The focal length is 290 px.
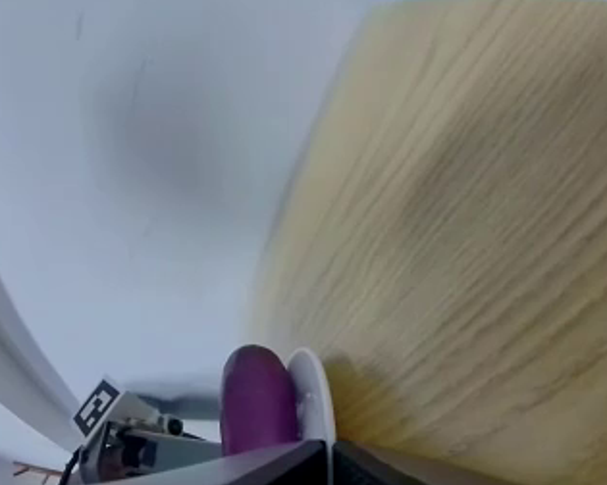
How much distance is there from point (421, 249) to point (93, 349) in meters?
0.94

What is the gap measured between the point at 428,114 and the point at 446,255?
76 millimetres

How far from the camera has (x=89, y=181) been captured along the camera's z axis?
16.16 inches

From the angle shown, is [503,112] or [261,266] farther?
[261,266]

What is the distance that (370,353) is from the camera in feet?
0.41

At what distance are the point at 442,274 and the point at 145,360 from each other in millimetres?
912

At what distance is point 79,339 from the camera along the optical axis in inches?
26.80

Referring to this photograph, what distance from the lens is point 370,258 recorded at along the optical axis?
0.15 m

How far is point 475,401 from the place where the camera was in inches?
2.64

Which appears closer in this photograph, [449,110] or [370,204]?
[449,110]

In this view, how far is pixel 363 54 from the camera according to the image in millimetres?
265

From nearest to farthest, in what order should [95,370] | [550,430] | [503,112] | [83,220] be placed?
[550,430] → [503,112] → [83,220] → [95,370]

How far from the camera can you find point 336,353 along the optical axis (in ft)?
0.51

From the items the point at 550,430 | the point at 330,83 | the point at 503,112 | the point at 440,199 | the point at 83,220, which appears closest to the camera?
the point at 550,430

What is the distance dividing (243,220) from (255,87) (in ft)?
0.68

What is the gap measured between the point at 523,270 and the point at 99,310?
779 mm

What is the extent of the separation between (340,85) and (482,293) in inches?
11.92

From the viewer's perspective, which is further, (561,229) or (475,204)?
(475,204)

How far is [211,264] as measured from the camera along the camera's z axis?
1.771ft

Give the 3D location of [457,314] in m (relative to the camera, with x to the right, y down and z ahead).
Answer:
(0.050, 0.022, 0.085)

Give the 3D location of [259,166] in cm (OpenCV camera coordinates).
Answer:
(-6.4, -11.1, 42.6)

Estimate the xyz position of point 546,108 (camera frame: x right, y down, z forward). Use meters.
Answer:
(0.071, -0.044, 0.070)

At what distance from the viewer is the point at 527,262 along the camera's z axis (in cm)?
6.6
